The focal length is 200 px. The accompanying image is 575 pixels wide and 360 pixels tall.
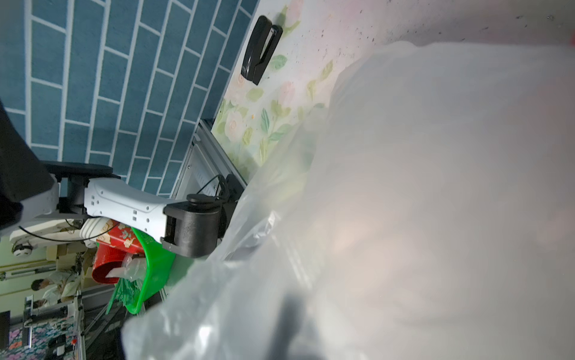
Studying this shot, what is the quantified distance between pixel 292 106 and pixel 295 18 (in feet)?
0.476

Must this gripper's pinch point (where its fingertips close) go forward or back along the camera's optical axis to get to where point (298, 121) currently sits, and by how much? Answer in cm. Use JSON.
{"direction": "forward", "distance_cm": 24.6}

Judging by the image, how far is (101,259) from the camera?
56.1 cm

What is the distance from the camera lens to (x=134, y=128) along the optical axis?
46.9 centimetres

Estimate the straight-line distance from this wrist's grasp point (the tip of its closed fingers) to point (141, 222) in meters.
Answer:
0.315

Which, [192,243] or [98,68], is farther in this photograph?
[98,68]

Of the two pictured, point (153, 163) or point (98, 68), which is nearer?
point (98, 68)

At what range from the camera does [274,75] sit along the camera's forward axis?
0.382 metres

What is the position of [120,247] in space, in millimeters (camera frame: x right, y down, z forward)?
(-466, 154, 554)

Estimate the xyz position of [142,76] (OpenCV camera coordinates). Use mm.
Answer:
(-307, -212, 418)

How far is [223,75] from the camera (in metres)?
0.520

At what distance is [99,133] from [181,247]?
0.344 metres

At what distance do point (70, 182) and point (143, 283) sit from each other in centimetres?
32.5

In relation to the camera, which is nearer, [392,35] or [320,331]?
[320,331]

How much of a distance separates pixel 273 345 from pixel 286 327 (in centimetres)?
18.0

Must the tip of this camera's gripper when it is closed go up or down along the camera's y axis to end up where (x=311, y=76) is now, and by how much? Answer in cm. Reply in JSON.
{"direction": "up", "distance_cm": 21.8}

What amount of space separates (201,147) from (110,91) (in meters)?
0.201

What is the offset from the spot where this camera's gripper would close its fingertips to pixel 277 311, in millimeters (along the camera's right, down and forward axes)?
(-15, 77, 128)

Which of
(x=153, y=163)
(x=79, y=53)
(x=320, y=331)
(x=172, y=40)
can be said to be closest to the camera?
(x=320, y=331)

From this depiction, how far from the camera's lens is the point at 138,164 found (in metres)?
0.522

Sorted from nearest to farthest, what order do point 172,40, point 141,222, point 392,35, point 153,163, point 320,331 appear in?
point 320,331
point 392,35
point 141,222
point 172,40
point 153,163

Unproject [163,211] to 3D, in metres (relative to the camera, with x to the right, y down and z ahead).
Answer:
(-0.186, 0.034, 0.296)

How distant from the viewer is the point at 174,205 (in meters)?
0.300

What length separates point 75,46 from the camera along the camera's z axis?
339mm

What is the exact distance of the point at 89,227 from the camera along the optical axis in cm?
52.6

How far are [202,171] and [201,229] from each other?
284 mm

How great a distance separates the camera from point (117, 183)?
0.343 meters
